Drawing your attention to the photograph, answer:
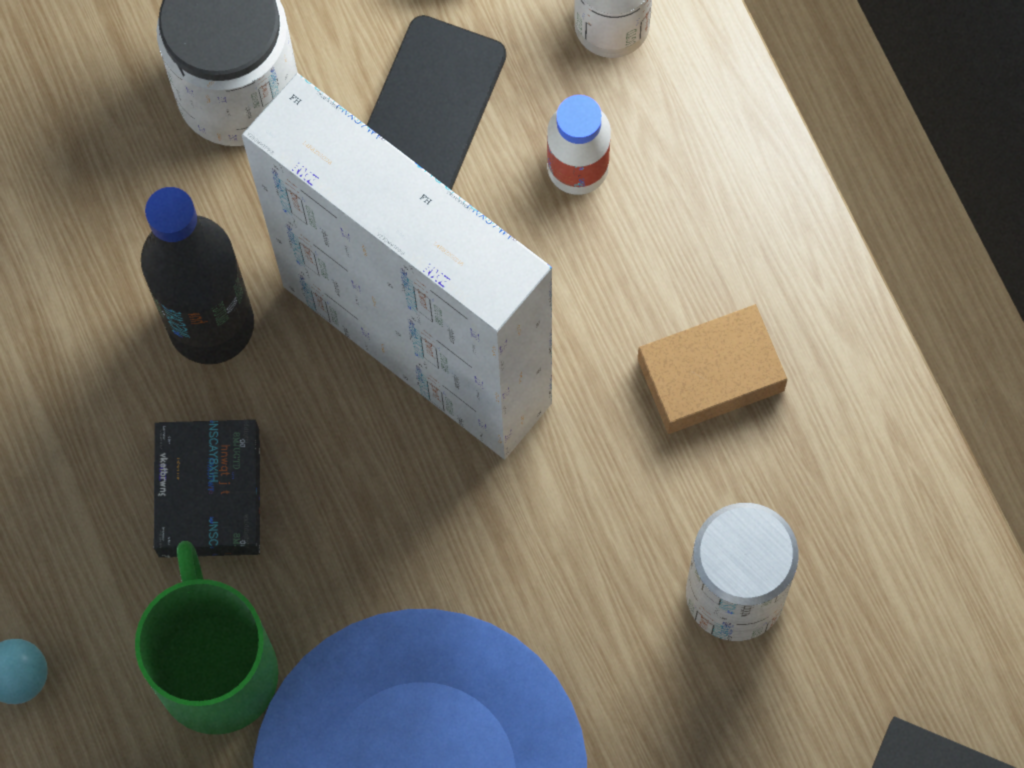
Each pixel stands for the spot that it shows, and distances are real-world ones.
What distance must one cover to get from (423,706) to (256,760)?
11.5cm

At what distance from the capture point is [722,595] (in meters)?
1.885

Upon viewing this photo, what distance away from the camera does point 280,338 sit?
2062 mm

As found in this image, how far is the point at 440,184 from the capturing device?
178.1cm

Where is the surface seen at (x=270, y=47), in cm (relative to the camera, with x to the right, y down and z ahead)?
(-15.9, -22.2, 198.5)

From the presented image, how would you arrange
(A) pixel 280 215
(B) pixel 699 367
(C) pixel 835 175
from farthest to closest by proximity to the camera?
(C) pixel 835 175 → (B) pixel 699 367 → (A) pixel 280 215

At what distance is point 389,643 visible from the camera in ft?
6.523

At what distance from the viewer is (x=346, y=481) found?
203.3 centimetres

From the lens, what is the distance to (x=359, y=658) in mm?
1986

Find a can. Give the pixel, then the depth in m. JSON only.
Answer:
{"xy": [741, 571], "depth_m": 1.887}

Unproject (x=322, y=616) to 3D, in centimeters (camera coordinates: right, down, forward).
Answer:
(-12.6, 15.5, 200.7)

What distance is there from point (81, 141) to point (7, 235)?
84 mm

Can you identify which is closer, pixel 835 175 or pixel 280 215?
pixel 280 215

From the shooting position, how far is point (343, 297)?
77.40 inches

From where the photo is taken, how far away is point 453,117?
6.878ft

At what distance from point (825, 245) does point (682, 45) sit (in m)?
0.177

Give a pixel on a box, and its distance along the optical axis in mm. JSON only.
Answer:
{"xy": [207, 487], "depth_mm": 2003}

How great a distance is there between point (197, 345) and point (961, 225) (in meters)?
0.961

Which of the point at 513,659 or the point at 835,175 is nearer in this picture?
the point at 513,659
